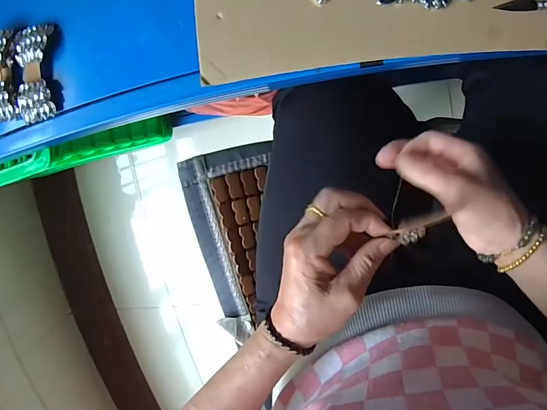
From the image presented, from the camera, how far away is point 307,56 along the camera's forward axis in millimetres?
274

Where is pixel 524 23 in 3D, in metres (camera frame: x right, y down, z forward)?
(0.178, -0.135, 0.236)

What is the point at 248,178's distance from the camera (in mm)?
482

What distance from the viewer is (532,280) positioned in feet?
0.847

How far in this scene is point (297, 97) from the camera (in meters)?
0.437

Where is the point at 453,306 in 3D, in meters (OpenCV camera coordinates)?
(0.152, 0.089, 0.321)

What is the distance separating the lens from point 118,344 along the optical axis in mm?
1214

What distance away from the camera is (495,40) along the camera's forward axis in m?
0.244

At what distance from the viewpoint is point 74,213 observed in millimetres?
1122

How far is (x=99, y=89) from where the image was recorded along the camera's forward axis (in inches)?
12.66

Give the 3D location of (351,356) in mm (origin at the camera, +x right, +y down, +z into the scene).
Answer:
(60, 123, 312)

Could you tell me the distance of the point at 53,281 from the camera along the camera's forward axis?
1.179 m
